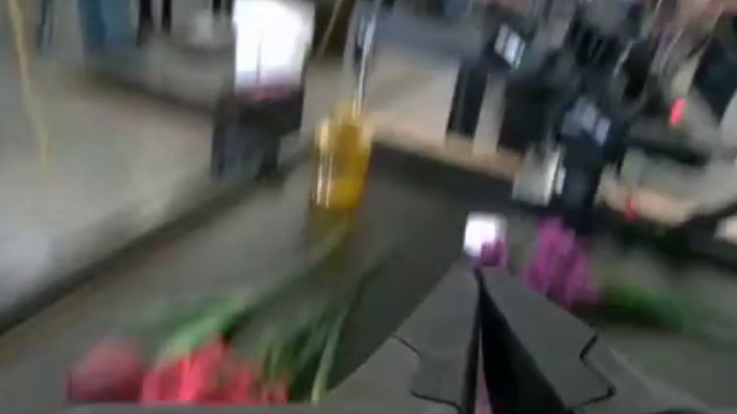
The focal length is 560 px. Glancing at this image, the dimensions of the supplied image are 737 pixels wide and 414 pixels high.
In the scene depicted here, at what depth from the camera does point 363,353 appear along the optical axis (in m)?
0.444

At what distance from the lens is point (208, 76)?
3960 mm

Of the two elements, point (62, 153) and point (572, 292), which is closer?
point (572, 292)

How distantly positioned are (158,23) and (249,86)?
208.4 cm

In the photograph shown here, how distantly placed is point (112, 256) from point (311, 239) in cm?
18.5

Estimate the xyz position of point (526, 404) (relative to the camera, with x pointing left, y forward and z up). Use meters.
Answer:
(-0.021, 0.072, -0.026)

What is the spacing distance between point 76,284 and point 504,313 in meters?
0.452

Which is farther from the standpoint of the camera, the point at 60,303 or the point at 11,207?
the point at 11,207

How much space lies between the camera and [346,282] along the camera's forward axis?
0.529 m

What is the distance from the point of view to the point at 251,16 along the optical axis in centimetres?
314.4

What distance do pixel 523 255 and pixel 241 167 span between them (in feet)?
1.155

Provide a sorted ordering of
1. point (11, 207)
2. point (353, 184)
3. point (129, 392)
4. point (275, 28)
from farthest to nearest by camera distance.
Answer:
point (275, 28), point (11, 207), point (353, 184), point (129, 392)

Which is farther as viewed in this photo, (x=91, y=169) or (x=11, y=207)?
(x=91, y=169)

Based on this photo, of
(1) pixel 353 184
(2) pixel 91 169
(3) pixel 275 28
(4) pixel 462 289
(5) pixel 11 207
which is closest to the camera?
(4) pixel 462 289

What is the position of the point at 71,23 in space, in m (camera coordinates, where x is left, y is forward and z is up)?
(2.213, 4.375, 1.383)

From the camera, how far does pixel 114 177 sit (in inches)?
97.09

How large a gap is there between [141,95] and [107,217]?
4.777 feet

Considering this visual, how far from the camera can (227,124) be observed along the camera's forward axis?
8.016ft

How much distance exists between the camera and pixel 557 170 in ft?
2.609

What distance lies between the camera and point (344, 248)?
23.11 inches

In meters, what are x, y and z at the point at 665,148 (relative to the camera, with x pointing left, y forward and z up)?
(-0.553, 0.977, 0.108)

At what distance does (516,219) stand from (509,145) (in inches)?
17.40

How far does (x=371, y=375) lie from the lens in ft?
0.211
